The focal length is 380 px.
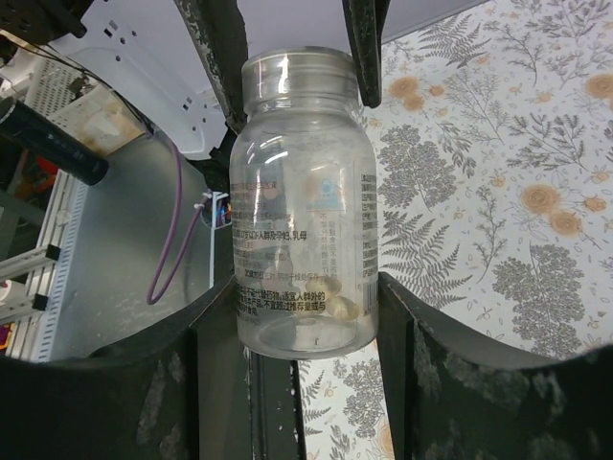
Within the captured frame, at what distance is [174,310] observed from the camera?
59.1 centimetres

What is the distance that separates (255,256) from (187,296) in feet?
1.701

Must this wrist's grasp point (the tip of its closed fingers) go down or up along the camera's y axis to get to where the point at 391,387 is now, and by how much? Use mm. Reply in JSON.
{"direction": "down", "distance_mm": 28}

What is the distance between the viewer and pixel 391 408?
0.385 ft

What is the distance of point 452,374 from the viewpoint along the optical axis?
2.57 inches

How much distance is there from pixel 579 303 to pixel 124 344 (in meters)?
0.453

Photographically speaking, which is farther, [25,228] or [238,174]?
[25,228]

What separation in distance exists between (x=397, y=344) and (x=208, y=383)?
2.08 inches

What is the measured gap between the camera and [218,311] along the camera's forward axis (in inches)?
4.29

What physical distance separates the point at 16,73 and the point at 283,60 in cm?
127.7

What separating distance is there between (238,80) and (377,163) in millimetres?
452

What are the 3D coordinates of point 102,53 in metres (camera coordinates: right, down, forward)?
(-0.202, -0.176, 0.361)

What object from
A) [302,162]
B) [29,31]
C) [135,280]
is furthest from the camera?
[135,280]

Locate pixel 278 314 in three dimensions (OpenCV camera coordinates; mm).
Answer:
(-10, 24, 112)

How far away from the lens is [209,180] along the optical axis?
0.531 metres

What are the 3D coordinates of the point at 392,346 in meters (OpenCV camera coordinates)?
(0.025, 0.034, 0.113)

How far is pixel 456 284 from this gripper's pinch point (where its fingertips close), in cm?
35.0

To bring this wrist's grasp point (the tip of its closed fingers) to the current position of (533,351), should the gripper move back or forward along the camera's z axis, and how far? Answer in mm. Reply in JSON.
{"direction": "forward", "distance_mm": 241}

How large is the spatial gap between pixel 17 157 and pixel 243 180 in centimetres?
308.1

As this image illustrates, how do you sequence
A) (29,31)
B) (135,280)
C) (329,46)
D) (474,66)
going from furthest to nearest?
(329,46)
(135,280)
(474,66)
(29,31)

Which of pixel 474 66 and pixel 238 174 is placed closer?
pixel 238 174

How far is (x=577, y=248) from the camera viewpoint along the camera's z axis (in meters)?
0.414

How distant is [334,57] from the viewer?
0.374 ft

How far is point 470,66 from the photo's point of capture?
57.5 cm

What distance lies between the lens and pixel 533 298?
410mm

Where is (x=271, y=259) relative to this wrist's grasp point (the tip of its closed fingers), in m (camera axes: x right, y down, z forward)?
(-0.010, -0.012, -0.037)
